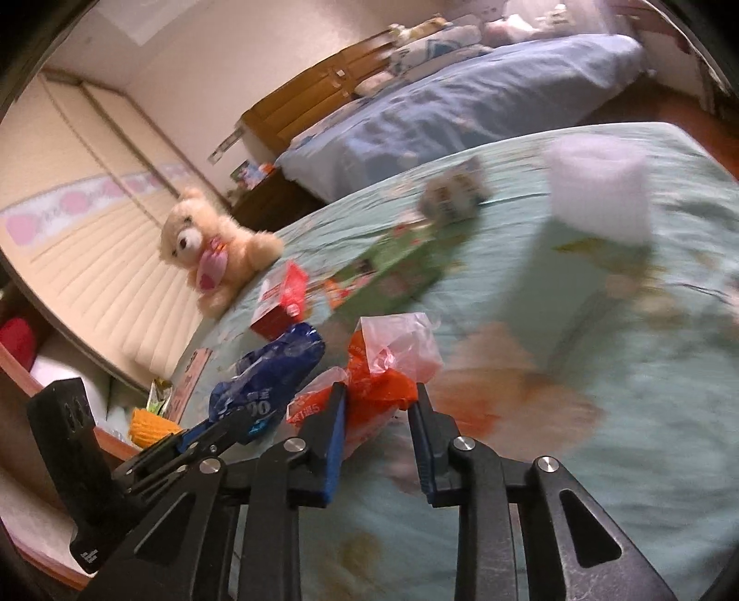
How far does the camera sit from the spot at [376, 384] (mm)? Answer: 100 millimeters
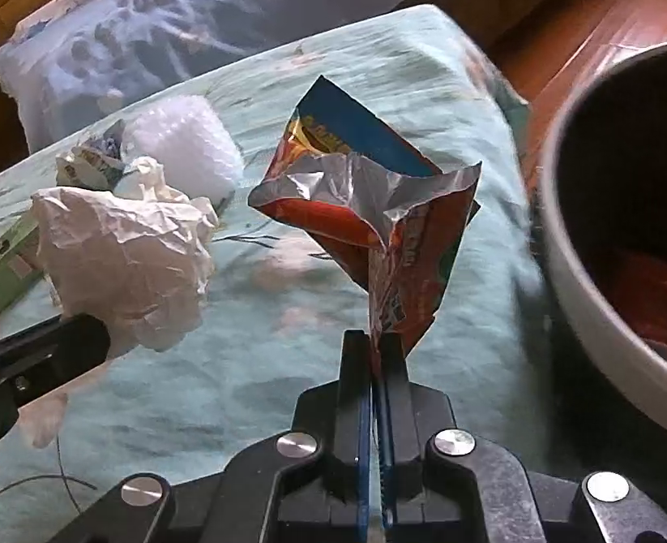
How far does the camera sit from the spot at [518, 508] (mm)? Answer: 64 millimeters
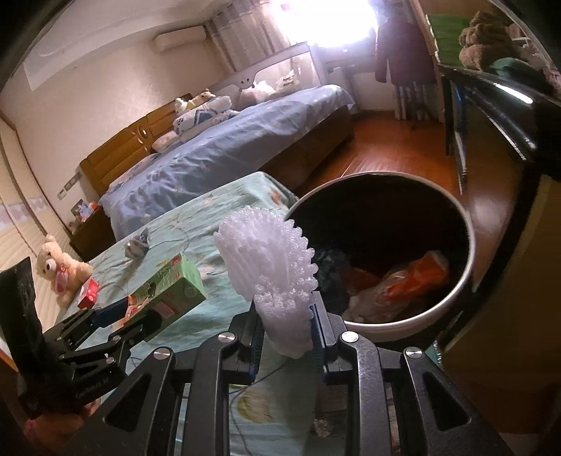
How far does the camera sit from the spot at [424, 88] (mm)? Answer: 1363 millimeters
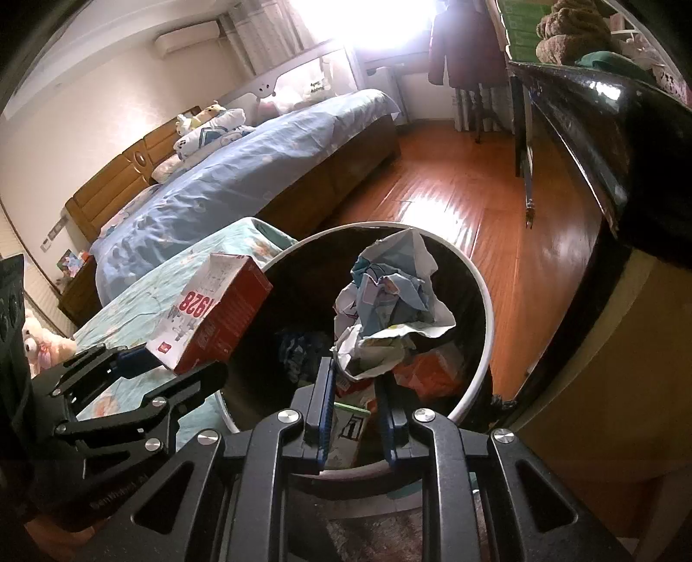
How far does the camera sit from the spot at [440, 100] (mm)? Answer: 1765 millimeters
